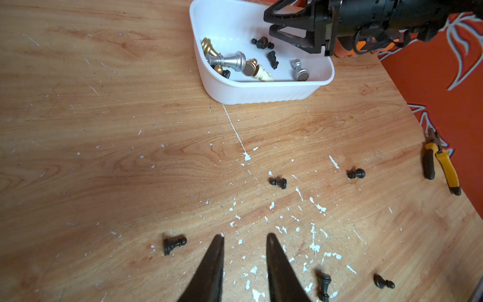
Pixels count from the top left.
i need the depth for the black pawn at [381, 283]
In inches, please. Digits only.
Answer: 10
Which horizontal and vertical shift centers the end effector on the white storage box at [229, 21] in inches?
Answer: 1 left and 5 up
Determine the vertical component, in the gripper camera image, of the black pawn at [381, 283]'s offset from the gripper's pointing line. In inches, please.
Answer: 8 down
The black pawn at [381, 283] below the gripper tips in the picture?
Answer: yes
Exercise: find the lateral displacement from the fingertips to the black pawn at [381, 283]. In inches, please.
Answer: 8 right
